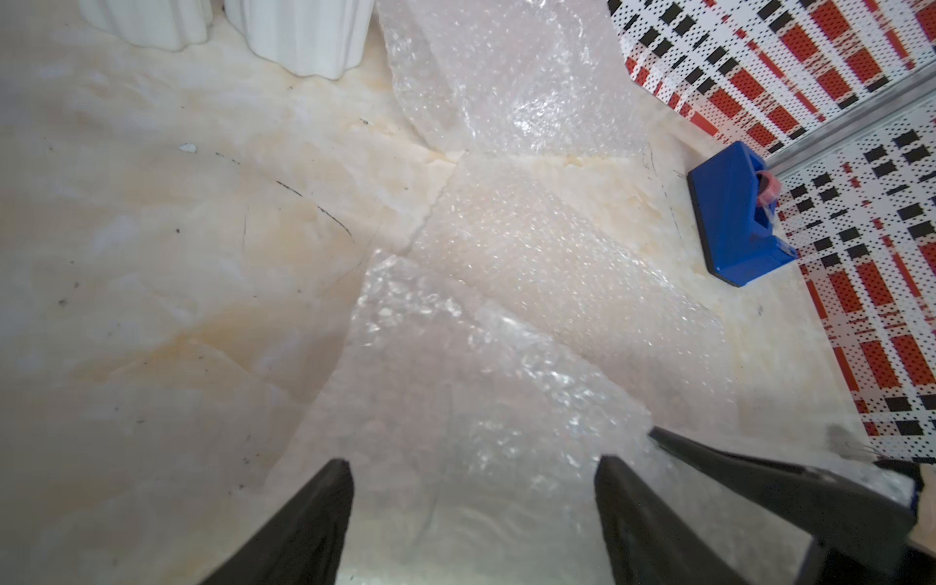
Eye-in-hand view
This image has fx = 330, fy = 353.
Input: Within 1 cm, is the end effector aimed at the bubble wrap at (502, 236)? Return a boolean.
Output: false
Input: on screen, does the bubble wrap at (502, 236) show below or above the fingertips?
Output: above
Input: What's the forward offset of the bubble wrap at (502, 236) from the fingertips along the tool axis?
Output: 17.3 cm
